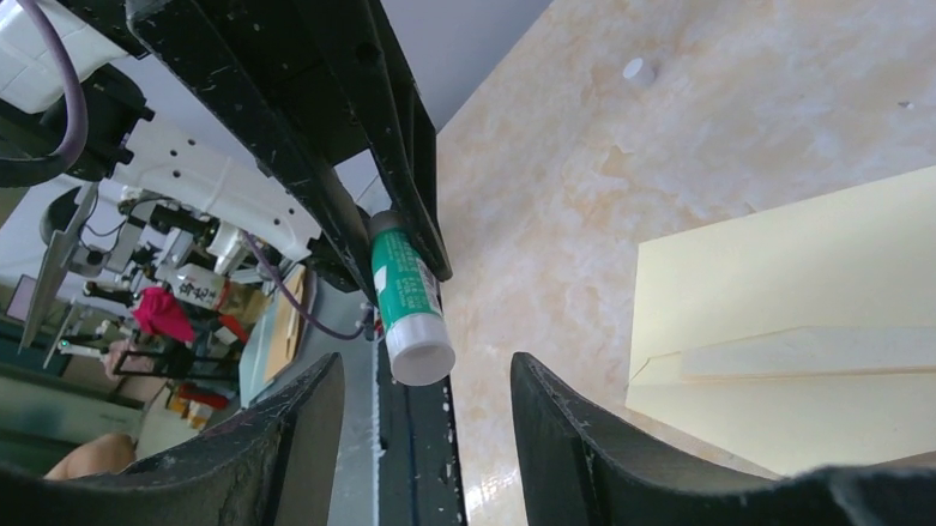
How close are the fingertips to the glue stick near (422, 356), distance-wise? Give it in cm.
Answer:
About 0.4 cm.
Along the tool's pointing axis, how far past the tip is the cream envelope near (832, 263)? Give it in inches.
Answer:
About 4.6 in.
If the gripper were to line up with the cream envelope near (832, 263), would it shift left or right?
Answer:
Right.
